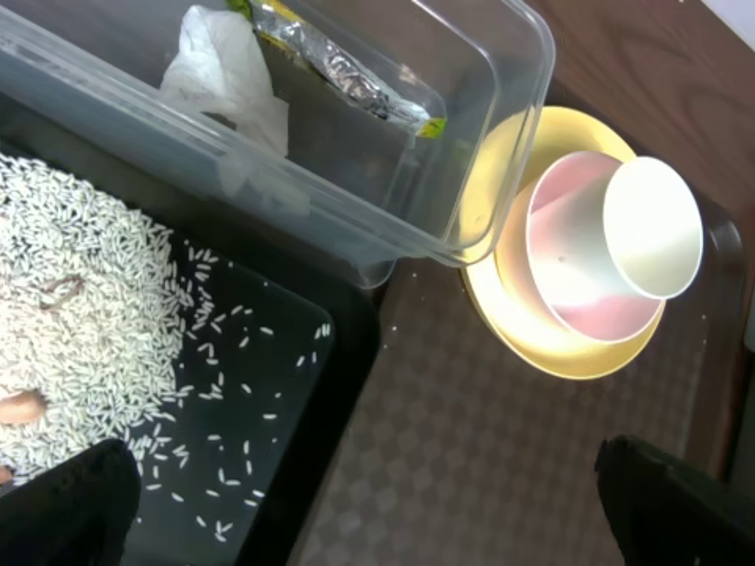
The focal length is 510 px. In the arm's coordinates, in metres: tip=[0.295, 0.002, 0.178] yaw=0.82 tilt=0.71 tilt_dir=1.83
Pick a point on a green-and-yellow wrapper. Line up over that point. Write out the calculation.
Green-and-yellow wrapper: at (346, 71)
Where the gripper would land: (213, 391)
Gap right in the image ≈ 0.052 m
Gap up in the image ≈ 0.163 m
Image right, in the arm's axes = (cos(yaw), sin(yaw)) = (cos(0.82), sin(0.82)) = (0.682, 0.731)
Image up, in the arm's axes = (-sin(yaw), cos(yaw)) = (-0.731, 0.682)
Move = gap right · image right + gap up · image up = 0.052 · (0.682, 0.731) + 0.163 · (-0.731, 0.682) = (-0.084, 0.149) m
New position = tip + move = (0.295, 0.002) + (-0.084, 0.149) = (0.211, 0.151) m
Distance to move = √((-0.084)² + 0.149²) = 0.171 m
Lined up before moving (within 0.02 m)? 0.171 ≥ 0.02, so no
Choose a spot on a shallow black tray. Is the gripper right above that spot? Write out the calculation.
Shallow black tray: at (313, 392)
Where the gripper would land: (213, 391)
Gap right in the image ≈ 0.053 m
Gap up in the image ≈ -0.001 m
Image right, in the arm's axes = (cos(yaw), sin(yaw)) = (cos(0.82), sin(0.82)) = (0.682, 0.731)
Image up, in the arm's axes = (-sin(yaw), cos(yaw)) = (-0.731, 0.682)
Move = gap right · image right + gap up · image up = 0.053 · (0.682, 0.731) + (-0.001) · (-0.731, 0.682) = (0.037, 0.038) m
New position = tip + move = (0.295, 0.002) + (0.037, 0.038) = (0.332, 0.040) m
Distance to move = √(0.037² + 0.038²) = 0.053 m
Lined up (within 0.02 m)? 0.053 ≥ 0.02, so no
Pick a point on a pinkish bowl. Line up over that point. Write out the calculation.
Pinkish bowl: at (614, 319)
Where the gripper would land: (213, 391)
Gap right in the image ≈ 0.227 m
Gap up in the image ≈ 0.041 m
Image right, in the arm's axes = (cos(yaw), sin(yaw)) = (cos(0.82), sin(0.82)) = (0.682, 0.731)
Image up, in the arm's axes = (-sin(yaw), cos(yaw)) = (-0.731, 0.682)
Move = gap right · image right + gap up · image up = 0.227 · (0.682, 0.731) + 0.041 · (-0.731, 0.682) = (0.125, 0.194) m
New position = tip + move = (0.295, 0.002) + (0.125, 0.194) = (0.420, 0.196) m
Distance to move = √(0.125² + 0.194²) = 0.231 m
Lined up before moving (within 0.02 m)? 0.231 ≥ 0.02, so no
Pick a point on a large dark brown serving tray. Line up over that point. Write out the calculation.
Large dark brown serving tray: at (518, 456)
Where the gripper would land: (213, 391)
Gap right in the image ≈ 0.193 m
Gap up in the image ≈ -0.046 m
Image right, in the arm's axes = (cos(yaw), sin(yaw)) = (cos(0.82), sin(0.82)) = (0.682, 0.731)
Image up, in the arm's axes = (-sin(yaw), cos(yaw)) = (-0.731, 0.682)
Move = gap right · image right + gap up · image up = 0.193 · (0.682, 0.731) + (-0.046) · (-0.731, 0.682) = (0.165, 0.110) m
New position = tip + move = (0.295, 0.002) + (0.165, 0.110) = (0.460, 0.112) m
Distance to move = √(0.165² + 0.110²) = 0.198 m
Lined up before moving (within 0.02 m)? 0.198 ≥ 0.02, so no
